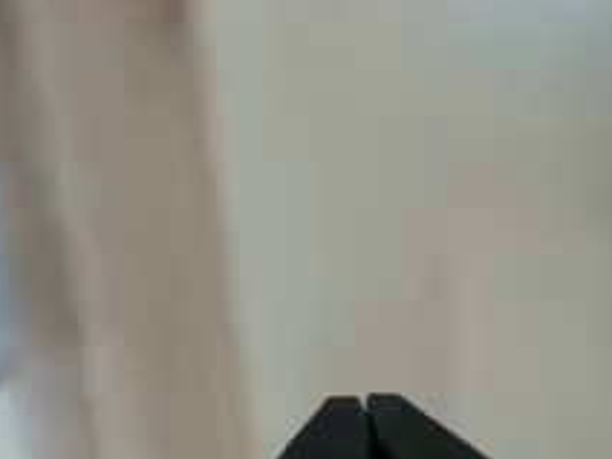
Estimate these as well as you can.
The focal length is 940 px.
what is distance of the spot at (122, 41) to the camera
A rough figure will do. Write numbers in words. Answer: One hundred sixty-six millimetres.
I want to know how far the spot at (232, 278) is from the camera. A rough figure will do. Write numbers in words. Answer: One hundred sixty-nine millimetres.
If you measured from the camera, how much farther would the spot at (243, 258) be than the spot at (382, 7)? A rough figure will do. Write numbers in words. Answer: Twenty-nine millimetres.
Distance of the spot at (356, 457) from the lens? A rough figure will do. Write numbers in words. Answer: Eighty-six millimetres.
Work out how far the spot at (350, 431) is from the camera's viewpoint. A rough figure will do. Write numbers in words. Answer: Ninety-three millimetres.
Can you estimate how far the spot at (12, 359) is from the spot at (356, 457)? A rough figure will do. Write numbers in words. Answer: One hundred forty-seven millimetres.
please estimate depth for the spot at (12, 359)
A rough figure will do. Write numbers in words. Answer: Two hundred fourteen millimetres.
